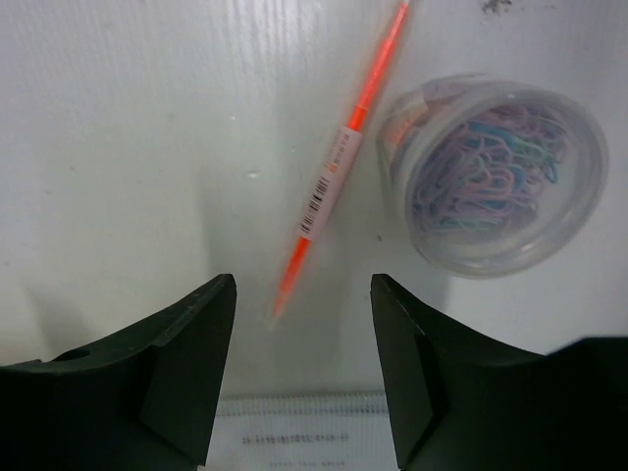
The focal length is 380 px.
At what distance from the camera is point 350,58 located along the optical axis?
139mm

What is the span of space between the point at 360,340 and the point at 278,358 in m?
0.043

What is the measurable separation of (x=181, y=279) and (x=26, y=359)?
0.096 meters

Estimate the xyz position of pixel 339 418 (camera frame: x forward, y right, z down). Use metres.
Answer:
(0.211, 0.012, 0.098)

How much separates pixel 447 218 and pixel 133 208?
12.5cm

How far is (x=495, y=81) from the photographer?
14.1cm

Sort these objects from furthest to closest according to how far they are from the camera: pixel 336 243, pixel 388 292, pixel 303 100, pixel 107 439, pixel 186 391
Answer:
pixel 336 243, pixel 303 100, pixel 388 292, pixel 186 391, pixel 107 439

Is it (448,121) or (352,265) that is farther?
(352,265)

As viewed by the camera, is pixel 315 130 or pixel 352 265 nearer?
pixel 315 130

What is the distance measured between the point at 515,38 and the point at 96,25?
0.491ft

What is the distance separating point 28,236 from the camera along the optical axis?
0.164 metres

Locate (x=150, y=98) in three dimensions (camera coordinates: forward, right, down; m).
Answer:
(0.143, -0.062, -0.053)

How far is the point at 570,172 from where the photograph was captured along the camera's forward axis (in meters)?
0.110

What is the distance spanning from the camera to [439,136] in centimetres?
10.3

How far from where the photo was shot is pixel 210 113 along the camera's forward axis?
14.6 cm

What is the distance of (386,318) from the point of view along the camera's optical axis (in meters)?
0.120

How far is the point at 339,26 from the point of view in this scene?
5.32 inches

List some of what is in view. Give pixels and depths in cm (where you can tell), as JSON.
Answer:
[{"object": "clear round tub", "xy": [492, 177]}, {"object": "orange pen", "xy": [339, 163], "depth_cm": 15.3}]
